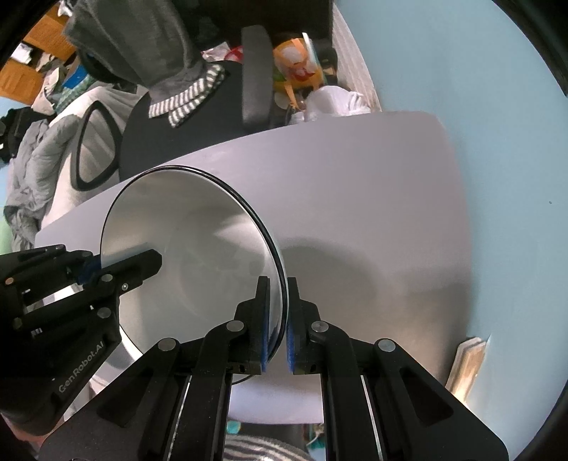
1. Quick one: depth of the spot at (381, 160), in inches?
7.5 inches
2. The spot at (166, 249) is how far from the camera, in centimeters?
13.2 centimeters
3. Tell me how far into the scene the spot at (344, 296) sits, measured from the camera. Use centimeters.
19.8 centimeters
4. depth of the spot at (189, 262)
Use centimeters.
13.5 centimeters
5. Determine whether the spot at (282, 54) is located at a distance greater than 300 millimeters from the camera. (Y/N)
Y
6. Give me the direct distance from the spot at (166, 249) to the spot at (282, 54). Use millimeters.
690 millimeters
